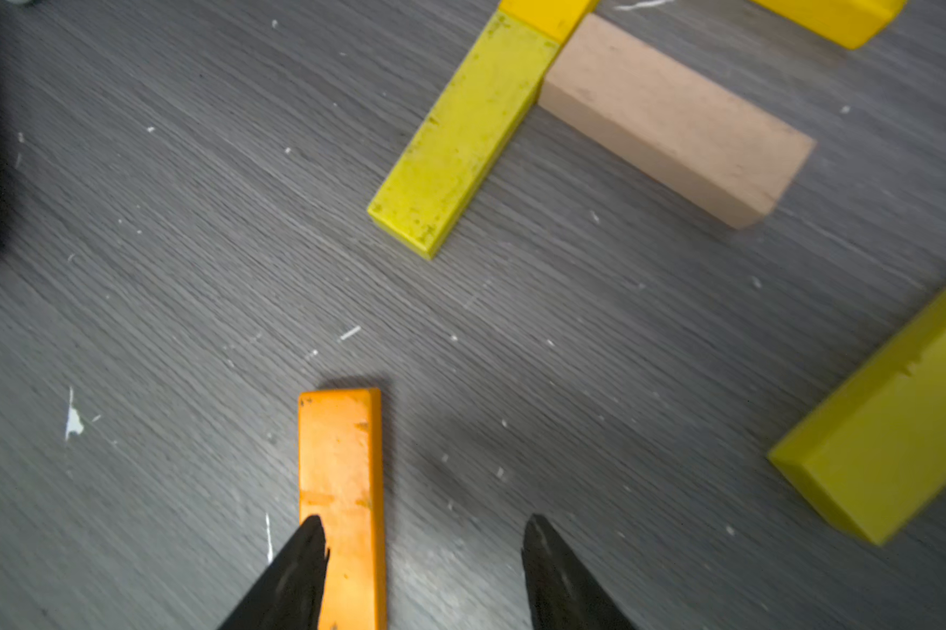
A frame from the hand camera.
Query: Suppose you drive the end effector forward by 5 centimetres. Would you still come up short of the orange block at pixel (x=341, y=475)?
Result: nope
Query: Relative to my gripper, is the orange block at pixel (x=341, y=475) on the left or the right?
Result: My answer: left.
